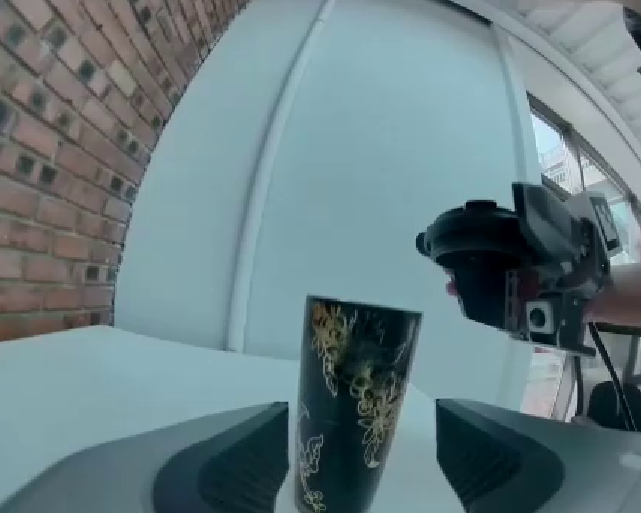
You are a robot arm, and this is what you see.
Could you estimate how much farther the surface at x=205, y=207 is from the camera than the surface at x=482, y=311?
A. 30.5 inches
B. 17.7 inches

B

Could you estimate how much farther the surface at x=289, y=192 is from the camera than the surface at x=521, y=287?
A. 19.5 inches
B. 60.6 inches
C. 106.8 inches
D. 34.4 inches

A

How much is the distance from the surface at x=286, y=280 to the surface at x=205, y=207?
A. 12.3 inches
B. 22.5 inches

A

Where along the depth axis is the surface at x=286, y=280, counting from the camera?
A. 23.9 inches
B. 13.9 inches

A

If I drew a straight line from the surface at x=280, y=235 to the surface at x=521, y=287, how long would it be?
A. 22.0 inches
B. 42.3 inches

A

